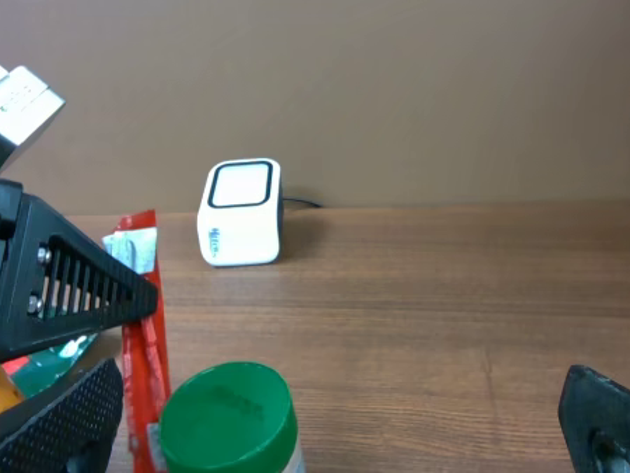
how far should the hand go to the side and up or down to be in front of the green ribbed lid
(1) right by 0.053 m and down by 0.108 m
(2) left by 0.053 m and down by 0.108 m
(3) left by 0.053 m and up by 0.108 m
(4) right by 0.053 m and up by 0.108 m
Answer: (2) left by 0.053 m and down by 0.108 m
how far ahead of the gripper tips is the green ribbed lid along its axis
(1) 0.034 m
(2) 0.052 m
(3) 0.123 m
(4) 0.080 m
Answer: (4) 0.080 m
